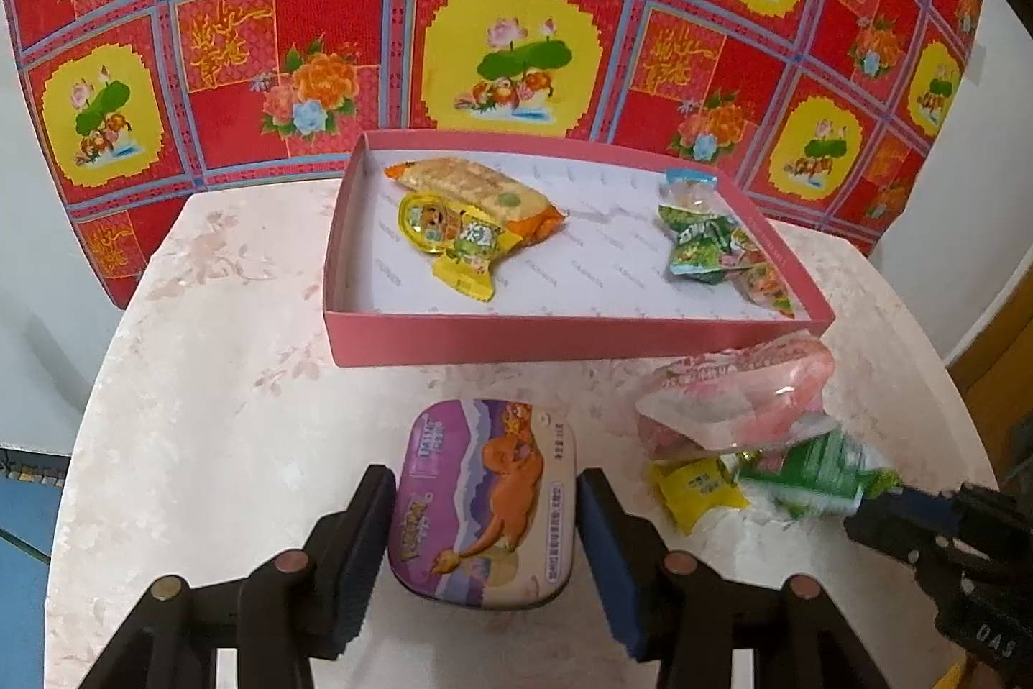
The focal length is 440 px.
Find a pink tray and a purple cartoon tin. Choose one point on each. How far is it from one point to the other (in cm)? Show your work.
Pink tray: at (572, 344), depth ≈ 18.5 cm
Purple cartoon tin: at (484, 505), depth ≈ 10.6 cm
Offset in the image plane ≈ 5.8 cm
Depth offset = 18.5 − 10.6 = 7.9 cm
Straight-line distance = √(offset in the image plane² + depth offset²) = √(5.8² + 7.9²) = 9.8 cm
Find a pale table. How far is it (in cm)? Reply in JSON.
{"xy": [213, 448], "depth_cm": 14.8}
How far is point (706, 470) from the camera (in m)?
0.149
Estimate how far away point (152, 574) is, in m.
0.112
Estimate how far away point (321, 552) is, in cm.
7.9
